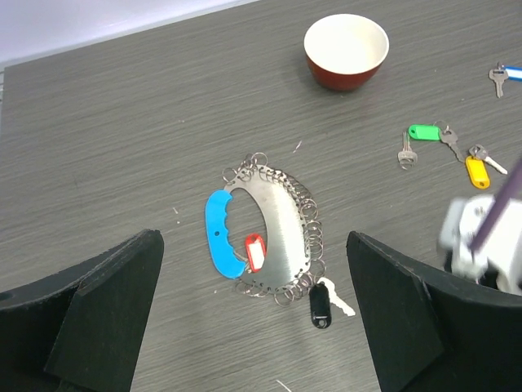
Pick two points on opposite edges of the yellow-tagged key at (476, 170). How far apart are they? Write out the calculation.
Real size ≈ 4.7 cm
Endpoints: (471, 156), (483, 189)
Size in pixels = √((483 - 471)² + (189 - 156)²) = 35 px
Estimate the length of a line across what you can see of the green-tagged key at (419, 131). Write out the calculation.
Real size ≈ 4.0 cm
Endpoints: (408, 131), (439, 133)
Size in pixels = √((439 - 408)² + (133 - 131)²) = 31 px
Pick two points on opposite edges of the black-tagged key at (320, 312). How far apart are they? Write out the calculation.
Real size ≈ 4.6 cm
Endpoints: (317, 284), (322, 328)
Size in pixels = √((322 - 317)² + (328 - 284)²) = 44 px
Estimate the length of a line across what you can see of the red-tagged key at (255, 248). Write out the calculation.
Real size ≈ 4.3 cm
Endpoints: (252, 233), (260, 268)
Size in pixels = √((260 - 252)² + (268 - 233)²) = 36 px
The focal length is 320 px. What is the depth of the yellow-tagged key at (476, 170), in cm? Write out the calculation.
Distance = focal length · real size / size in pixels = 320 · 4.7 / 35 = 43.0 cm
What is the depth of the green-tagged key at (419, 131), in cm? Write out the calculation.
Distance = focal length · real size / size in pixels = 320 · 4.0 / 31 = 41.3 cm
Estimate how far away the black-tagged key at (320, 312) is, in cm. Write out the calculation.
Distance = focal length · real size / size in pixels = 320 · 4.6 / 44 = 33.5 cm
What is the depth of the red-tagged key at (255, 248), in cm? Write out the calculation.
Distance = focal length · real size / size in pixels = 320 · 4.3 / 36 = 38.2 cm
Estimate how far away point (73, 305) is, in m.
0.08
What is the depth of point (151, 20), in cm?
58.1
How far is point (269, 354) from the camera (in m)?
0.34
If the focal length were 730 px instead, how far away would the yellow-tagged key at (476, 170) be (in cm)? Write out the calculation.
Distance = focal length · real size / size in pixels = 730 · 4.7 / 35 = 98.0 cm
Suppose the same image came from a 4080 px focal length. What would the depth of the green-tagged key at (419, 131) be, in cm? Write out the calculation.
Distance = focal length · real size / size in pixels = 4080 · 4.0 / 31 = 526.5 cm
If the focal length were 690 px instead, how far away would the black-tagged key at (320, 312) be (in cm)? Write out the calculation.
Distance = focal length · real size / size in pixels = 690 · 4.6 / 44 = 72.1 cm
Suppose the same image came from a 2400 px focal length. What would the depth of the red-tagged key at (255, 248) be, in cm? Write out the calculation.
Distance = focal length · real size / size in pixels = 2400 · 4.3 / 36 = 286.7 cm
